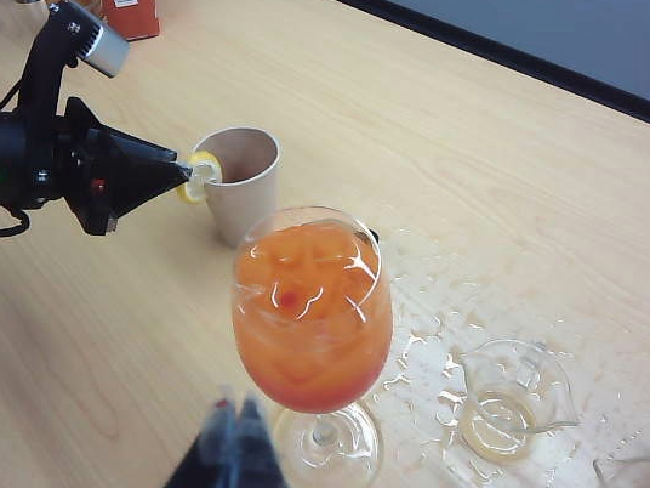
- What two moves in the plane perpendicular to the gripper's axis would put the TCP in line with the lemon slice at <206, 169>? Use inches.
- The sideways and vertical offset from the gripper's axis to the lemon slice at <206, 169> is 2.5 inches to the left and 5.1 inches down.
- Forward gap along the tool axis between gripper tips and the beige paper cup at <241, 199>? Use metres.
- 0.311 metres.
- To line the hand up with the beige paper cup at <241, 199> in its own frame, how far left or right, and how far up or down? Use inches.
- Move 1.4 inches to the left and 6.0 inches down.
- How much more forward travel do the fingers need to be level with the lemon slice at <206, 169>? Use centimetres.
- 31.9 centimetres forward.
